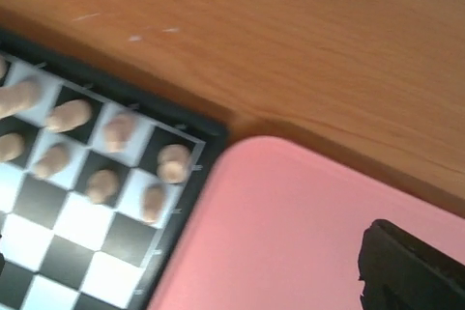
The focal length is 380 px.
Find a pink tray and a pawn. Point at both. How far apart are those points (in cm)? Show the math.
Pink tray: pixel (262, 264), depth ≈ 26.1 cm
Pawn: pixel (7, 148), depth ≈ 23.0 cm
Gap across the image ≈ 18.3 cm
Depth gap = 26.1 − 23.0 = 3.1 cm
Distance = √(gap across the image² + depth gap²) = √(18.3² + 3.1²) = 18.6 cm
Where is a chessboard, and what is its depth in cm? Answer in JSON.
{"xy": [91, 196], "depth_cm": 22.3}
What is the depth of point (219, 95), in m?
0.251
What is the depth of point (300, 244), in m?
0.258
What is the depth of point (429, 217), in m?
0.253
